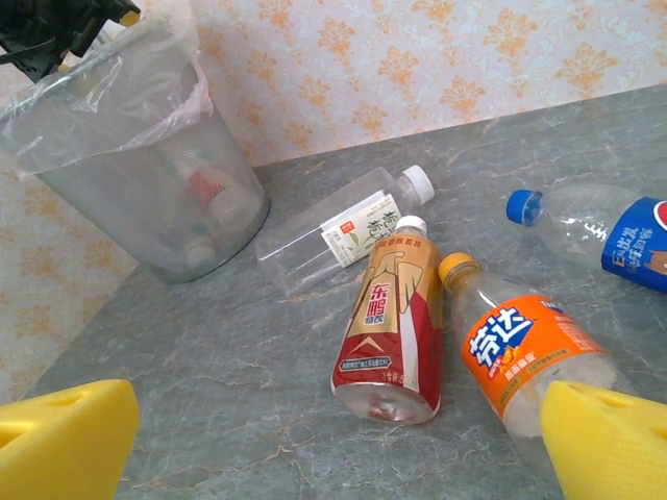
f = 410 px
<question>If I stand where the camera is, which way do I move my hand to go from the orange-label bottle at pixel (526,355) to the red-and-gold bottle at pixel (396,324), right or left?</question>
<answer>left</answer>
<question>If the red-and-gold bottle at pixel (396,324) were moved halfway toward the orange-label bottle at pixel (526,355), would it then be right of the orange-label bottle at pixel (526,355) in the camera's view?</question>
<answer>no</answer>
<question>Hit the blue-label bottle at pixel (604,234) from its right side, as seen in the image: would it move toward the picture's middle?</question>
<answer>yes</answer>
<question>To keep a napkin apart from the blue-label bottle at pixel (604,234), which side of the photo, left or right, should it be placed on?</question>
<answer>left</answer>
